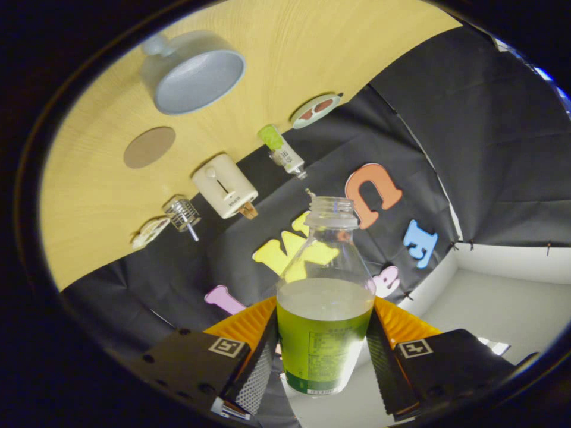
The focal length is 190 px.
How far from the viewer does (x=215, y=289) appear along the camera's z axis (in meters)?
0.827

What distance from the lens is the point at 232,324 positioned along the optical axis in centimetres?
9.2

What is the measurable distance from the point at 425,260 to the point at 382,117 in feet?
3.525

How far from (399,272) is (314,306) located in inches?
45.88

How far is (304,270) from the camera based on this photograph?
4.07 inches

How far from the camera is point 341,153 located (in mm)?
806

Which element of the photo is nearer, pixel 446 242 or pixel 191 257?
pixel 191 257

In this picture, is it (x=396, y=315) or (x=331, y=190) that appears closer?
(x=396, y=315)

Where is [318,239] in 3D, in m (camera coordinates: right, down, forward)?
(0.019, 0.017, 0.108)

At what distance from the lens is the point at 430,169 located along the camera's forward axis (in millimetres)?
879

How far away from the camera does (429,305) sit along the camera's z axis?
106.7 cm

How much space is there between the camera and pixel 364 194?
863mm

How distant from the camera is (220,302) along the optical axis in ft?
2.752

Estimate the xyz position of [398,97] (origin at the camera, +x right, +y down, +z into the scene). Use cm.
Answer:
(52.0, -70.0, 66.5)

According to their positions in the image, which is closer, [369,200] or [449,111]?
[449,111]

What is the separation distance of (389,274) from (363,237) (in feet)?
1.163

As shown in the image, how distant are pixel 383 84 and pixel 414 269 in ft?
4.303

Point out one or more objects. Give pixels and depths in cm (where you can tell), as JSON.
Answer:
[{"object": "small green-capped bottle", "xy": [282, 151], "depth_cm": 53.8}, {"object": "little dish", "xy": [150, 232]}, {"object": "round brown coaster", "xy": [149, 147]}, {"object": "wooden table", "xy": [101, 184]}, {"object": "white panel", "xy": [505, 297]}, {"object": "round patterned plate", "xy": [316, 110]}]
